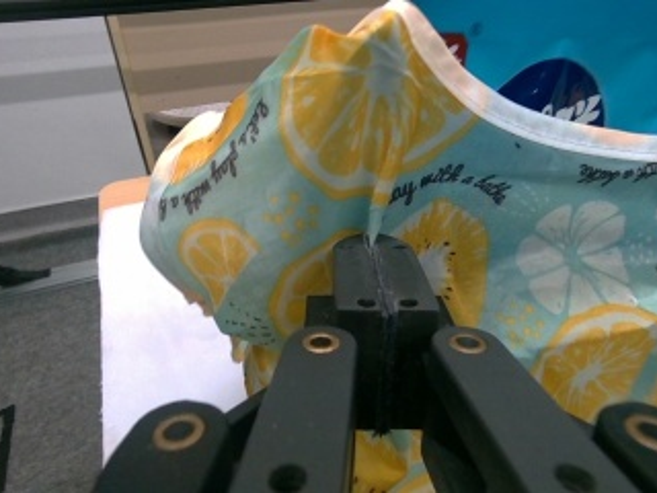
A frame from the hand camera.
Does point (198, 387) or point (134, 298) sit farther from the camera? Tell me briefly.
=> Point (134, 298).
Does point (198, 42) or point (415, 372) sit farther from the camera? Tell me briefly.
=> Point (198, 42).
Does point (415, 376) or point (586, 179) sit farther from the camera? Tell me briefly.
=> Point (586, 179).
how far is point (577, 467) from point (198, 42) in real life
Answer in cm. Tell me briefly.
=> 153 centimetres
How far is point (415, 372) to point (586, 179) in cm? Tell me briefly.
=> Looks like 8 centimetres.
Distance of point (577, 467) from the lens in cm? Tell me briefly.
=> 5 centimetres or so.
